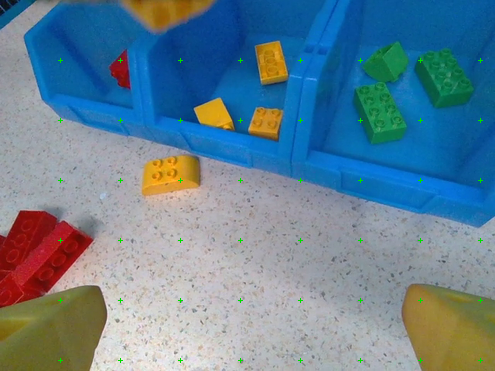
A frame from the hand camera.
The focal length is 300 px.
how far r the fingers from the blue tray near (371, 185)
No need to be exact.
around 19 centimeters

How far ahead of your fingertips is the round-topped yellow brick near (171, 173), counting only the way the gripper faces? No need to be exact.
around 22 centimeters

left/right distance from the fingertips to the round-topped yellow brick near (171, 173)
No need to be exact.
left: 8 centimeters

